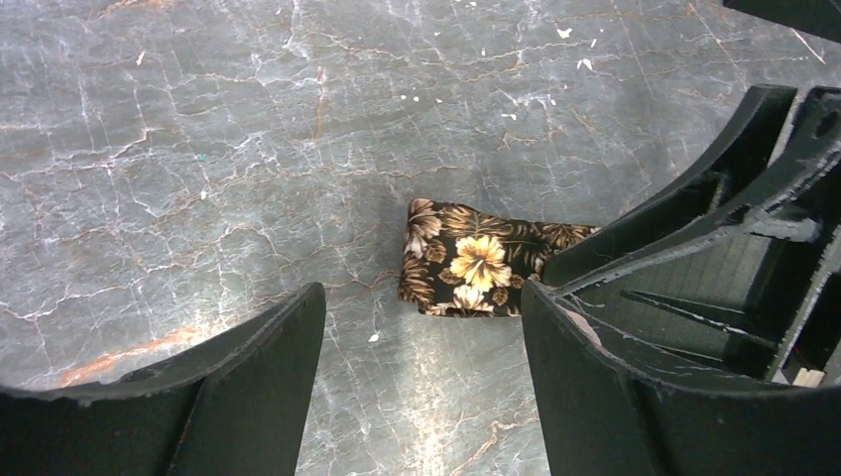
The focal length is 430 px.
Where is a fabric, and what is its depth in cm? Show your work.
Pixel: (474, 253)
Edges: (488, 315), (503, 219)
Size in pixels = sqrt((503 - 488)**2 + (315 - 219)**2) = 97 px
Real size ~ 4.4 cm
Distance from the camera = focal length * real size / size in pixels = 430 * 4.4 / 97 = 19.5 cm
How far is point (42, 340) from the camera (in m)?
0.17
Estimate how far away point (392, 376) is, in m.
0.21
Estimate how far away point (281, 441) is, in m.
0.10
